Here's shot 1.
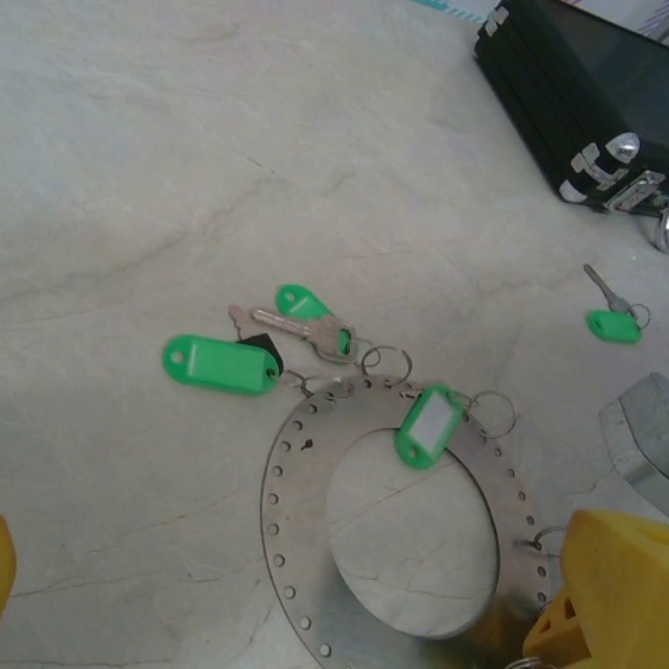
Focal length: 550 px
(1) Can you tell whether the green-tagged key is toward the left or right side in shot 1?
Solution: Left.
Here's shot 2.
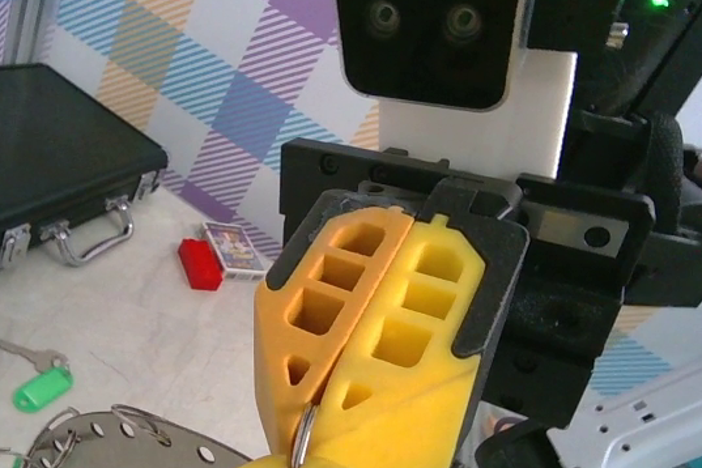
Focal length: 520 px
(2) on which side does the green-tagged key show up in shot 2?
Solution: Left.
